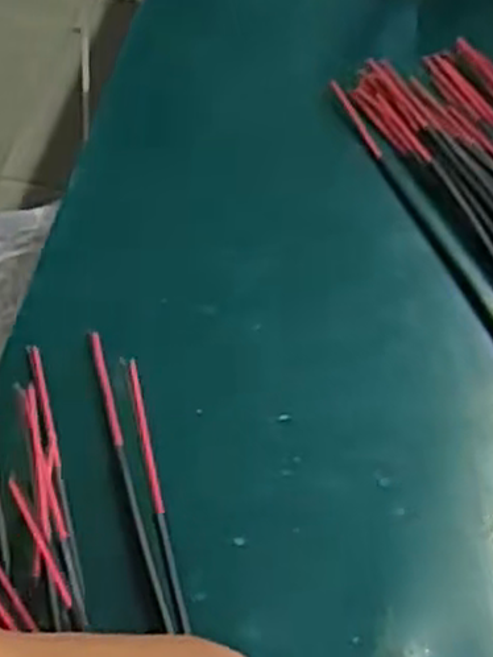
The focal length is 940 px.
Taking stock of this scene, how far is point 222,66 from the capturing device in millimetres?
448

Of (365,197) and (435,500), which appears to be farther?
(365,197)

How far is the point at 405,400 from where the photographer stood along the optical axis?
0.333 m

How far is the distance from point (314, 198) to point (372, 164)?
0.104ft

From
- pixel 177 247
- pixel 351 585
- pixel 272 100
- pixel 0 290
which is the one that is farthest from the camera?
pixel 0 290

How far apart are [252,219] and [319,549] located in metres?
0.147

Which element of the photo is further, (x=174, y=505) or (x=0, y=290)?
(x=0, y=290)

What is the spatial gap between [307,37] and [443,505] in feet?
0.846

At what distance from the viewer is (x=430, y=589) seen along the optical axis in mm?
290

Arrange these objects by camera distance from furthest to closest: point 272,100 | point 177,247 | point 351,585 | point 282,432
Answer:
1. point 272,100
2. point 177,247
3. point 282,432
4. point 351,585

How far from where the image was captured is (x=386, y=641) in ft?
0.921

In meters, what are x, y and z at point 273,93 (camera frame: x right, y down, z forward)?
(0.013, -0.110, 0.440)

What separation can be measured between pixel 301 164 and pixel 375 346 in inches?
4.00

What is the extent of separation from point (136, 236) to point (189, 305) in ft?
0.134

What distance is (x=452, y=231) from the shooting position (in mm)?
379

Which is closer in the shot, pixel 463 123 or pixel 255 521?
pixel 255 521

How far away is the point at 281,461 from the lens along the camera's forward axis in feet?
1.047

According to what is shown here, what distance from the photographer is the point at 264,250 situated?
0.380 m

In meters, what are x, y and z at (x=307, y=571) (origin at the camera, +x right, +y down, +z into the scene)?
(0.019, 0.076, 0.295)

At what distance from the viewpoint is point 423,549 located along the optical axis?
299mm

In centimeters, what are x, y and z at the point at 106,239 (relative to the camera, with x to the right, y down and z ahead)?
(-5.6, -3.6, 38.1)

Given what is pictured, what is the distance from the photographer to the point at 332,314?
358 mm

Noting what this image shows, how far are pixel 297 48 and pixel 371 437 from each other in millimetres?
221
